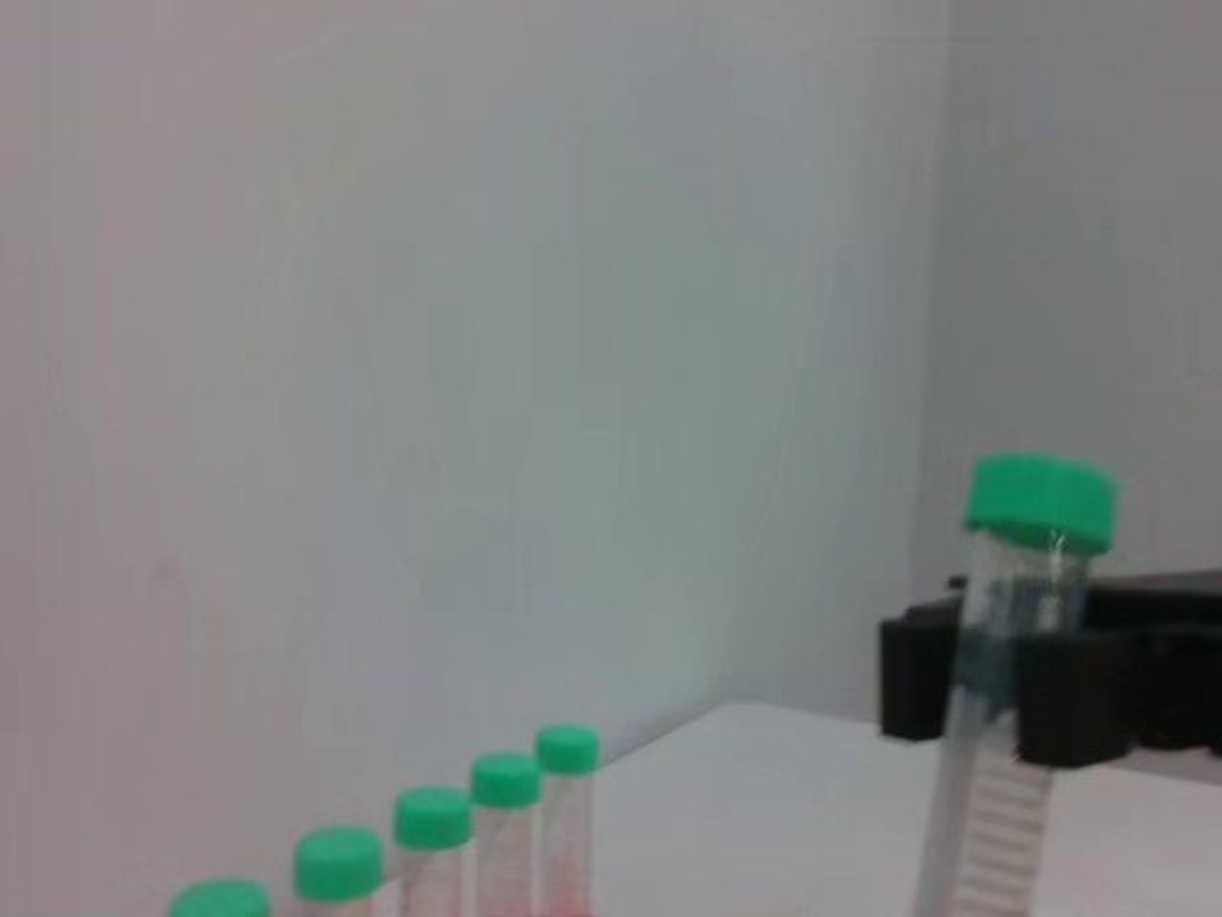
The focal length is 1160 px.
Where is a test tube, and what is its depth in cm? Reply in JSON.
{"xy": [337, 860], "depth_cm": 29.1}
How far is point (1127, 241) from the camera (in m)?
1.228
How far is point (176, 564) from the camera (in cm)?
51.8
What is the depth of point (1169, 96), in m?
1.206
